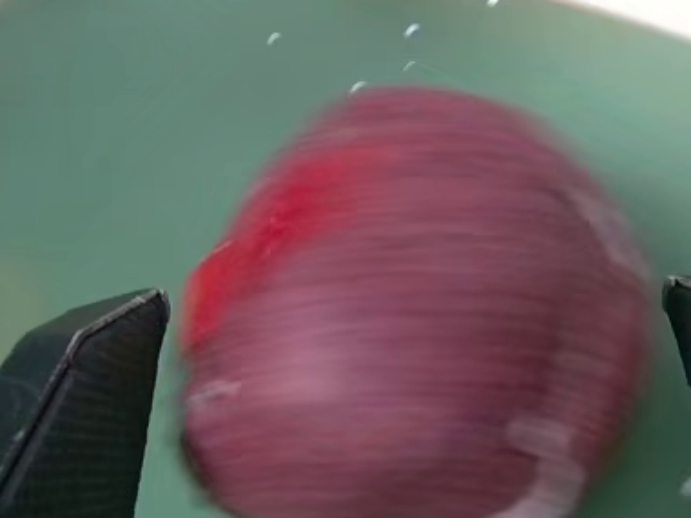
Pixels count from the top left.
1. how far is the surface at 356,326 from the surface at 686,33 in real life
approx 4.6 in
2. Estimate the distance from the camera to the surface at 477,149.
It's 3.6 in away.
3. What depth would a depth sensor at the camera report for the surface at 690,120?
Roughly 5.5 in.
